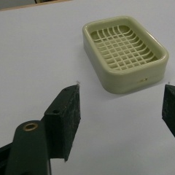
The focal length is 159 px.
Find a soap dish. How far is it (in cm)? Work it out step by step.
Pixel: (125, 55)
Edges: (93, 66), (154, 38)
Apparent span = sqrt((154 - 93)^2 + (66 - 38)^2) = 67 px
Real span: about 9.0 cm
Depth = focal length * real span / apparent span = 159 * 9.0 / 67 = 21.4 cm
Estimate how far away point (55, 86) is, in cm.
20.5
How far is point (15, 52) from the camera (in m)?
0.25
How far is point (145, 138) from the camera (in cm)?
15.8
